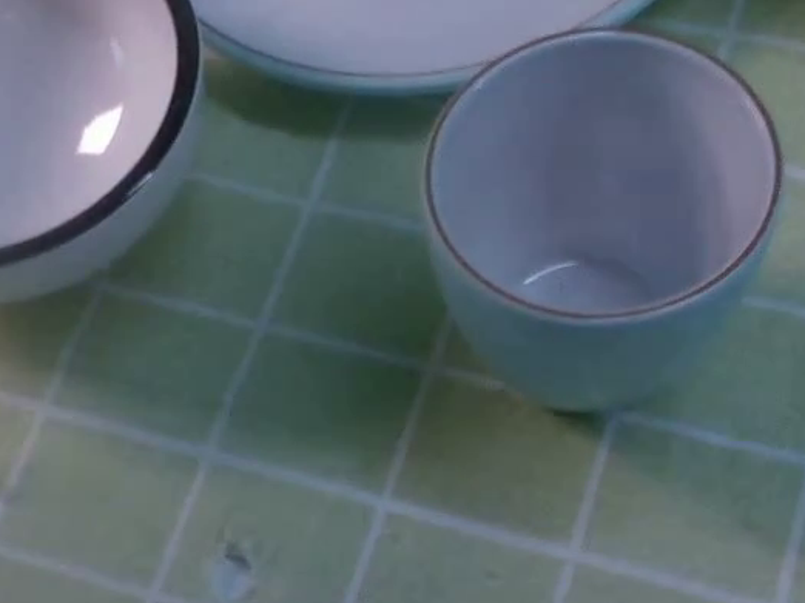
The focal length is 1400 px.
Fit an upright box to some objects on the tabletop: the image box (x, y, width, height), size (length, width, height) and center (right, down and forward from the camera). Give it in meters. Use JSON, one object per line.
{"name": "light blue cup", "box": [424, 29, 358, 383], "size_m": [0.072, 0.070, 0.076], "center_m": [0.044, -0.008, 0.330]}

